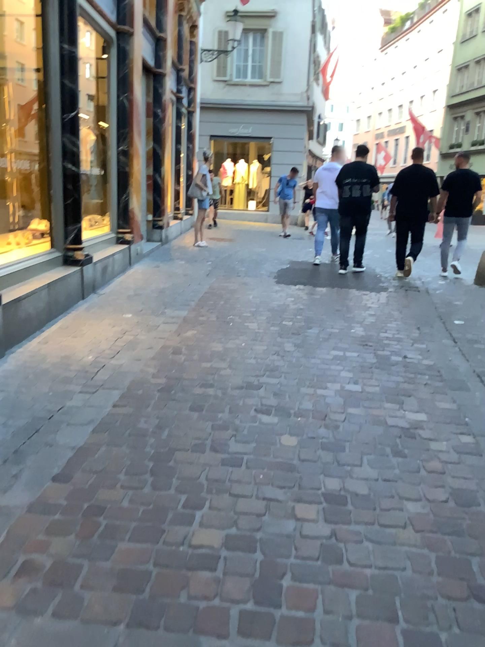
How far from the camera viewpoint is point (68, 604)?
5.23 feet

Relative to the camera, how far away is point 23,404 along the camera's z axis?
2.99m

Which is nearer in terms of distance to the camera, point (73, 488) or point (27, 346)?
point (73, 488)

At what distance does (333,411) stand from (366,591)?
1369mm

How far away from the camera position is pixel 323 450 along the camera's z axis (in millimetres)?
2564

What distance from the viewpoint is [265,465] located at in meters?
2.40

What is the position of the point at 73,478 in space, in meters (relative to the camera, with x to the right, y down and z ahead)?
(-0.71, 0.68, 2.28)

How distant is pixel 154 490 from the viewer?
218 cm

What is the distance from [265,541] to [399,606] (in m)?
0.48

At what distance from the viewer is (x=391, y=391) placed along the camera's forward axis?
10.9 ft

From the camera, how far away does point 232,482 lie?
2250 mm

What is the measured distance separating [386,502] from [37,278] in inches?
143

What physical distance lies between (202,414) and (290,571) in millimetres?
1260

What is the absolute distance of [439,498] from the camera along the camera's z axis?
2209 millimetres

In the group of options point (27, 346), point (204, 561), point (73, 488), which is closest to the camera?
point (204, 561)

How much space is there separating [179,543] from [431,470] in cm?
122

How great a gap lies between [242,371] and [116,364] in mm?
870

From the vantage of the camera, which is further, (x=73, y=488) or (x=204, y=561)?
(x=73, y=488)

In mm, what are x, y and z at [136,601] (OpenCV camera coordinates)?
(-314, 851, 1603)

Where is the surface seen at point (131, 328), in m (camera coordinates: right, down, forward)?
(-0.93, 0.10, 4.55)

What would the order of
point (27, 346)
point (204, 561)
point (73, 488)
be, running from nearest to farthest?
1. point (204, 561)
2. point (73, 488)
3. point (27, 346)

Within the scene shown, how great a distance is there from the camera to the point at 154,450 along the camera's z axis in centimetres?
252
